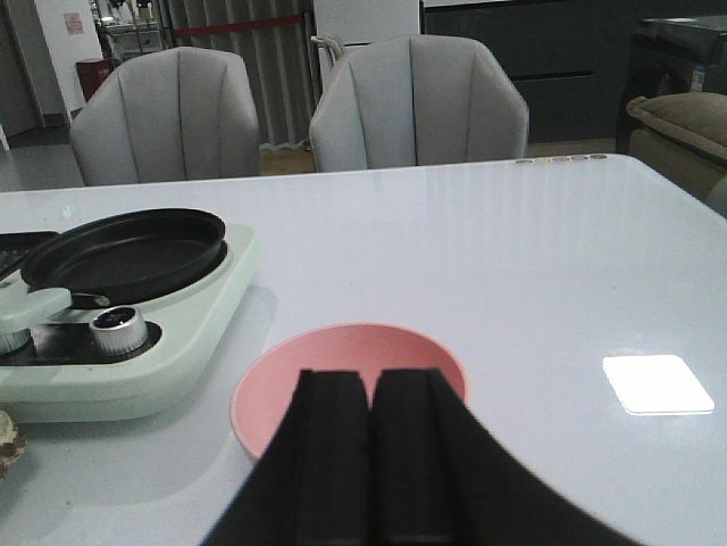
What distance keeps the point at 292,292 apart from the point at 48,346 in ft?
0.738

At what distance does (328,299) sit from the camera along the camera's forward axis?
1.763 feet

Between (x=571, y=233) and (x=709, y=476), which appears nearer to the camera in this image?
(x=709, y=476)

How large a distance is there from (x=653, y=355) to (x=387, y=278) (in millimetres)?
246

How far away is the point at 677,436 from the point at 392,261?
0.322 m

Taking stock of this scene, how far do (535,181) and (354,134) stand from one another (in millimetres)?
563

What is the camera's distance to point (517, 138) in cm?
120.8

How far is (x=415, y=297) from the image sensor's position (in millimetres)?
529

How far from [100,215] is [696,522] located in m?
0.777

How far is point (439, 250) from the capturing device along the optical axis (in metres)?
0.620

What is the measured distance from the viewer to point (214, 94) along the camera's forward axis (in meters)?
1.399

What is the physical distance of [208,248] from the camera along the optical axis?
48.2 centimetres

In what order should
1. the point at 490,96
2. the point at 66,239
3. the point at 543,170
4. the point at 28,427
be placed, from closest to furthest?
1. the point at 28,427
2. the point at 66,239
3. the point at 543,170
4. the point at 490,96

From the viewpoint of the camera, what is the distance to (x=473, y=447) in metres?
0.084

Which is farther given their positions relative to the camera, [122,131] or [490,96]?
[122,131]

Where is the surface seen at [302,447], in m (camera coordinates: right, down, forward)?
(-0.009, 0.029, 0.087)

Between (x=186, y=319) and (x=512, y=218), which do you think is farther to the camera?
(x=512, y=218)

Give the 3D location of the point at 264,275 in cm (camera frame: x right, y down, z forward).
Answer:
(-10.2, 1.7, 59.3)

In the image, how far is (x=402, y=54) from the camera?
130.4 cm

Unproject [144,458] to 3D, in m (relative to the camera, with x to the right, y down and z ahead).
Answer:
(-0.139, 0.129, 0.365)

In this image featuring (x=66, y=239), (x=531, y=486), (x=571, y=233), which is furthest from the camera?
(x=571, y=233)

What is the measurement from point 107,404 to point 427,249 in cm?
36.9

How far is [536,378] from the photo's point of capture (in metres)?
0.407
